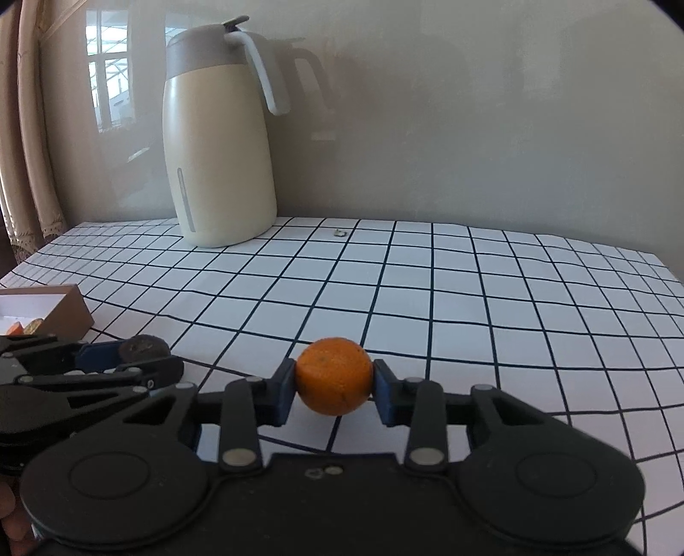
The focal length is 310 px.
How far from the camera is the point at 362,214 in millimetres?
421

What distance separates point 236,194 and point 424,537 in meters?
0.36

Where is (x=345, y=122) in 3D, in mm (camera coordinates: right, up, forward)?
(14, 211, 361)

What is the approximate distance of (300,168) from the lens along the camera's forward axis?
40.8 cm

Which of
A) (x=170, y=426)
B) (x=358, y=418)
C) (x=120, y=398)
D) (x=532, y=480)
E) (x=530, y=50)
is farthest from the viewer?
(x=530, y=50)

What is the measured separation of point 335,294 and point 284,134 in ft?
0.82

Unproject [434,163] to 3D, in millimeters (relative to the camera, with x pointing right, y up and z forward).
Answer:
(124, 158, 359)

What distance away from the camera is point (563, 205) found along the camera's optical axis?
13.01 inches

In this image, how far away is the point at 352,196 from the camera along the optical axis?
1.350 feet

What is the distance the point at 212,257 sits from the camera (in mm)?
346

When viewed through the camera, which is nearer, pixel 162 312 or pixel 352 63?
pixel 162 312

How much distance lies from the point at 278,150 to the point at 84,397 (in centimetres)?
38.6

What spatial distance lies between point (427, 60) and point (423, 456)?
0.40 m

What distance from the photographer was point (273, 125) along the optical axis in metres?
0.38

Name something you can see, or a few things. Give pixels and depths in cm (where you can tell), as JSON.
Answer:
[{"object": "dark fruit", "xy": [142, 347], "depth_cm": 17.7}, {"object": "curtain", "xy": [21, 149]}, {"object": "small orange", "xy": [334, 377], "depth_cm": 12.2}]

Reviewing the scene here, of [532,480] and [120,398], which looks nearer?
[532,480]

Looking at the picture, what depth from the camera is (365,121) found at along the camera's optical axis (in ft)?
1.16

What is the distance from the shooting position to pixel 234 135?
0.31 m
